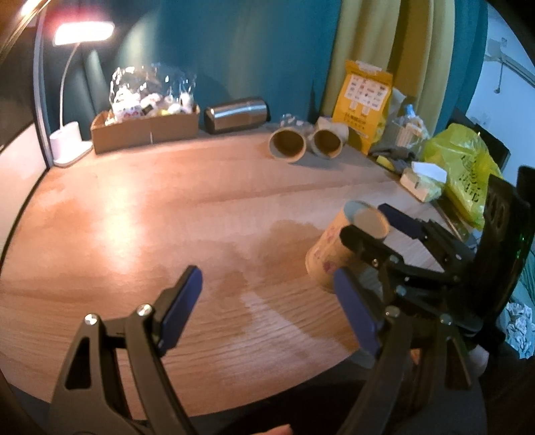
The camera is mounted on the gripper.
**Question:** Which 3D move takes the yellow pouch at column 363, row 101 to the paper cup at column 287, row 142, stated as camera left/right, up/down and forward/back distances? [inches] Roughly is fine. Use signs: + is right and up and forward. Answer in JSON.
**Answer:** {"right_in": -9, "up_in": -7, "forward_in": -2}

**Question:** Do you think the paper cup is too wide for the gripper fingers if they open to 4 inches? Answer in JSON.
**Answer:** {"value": false}

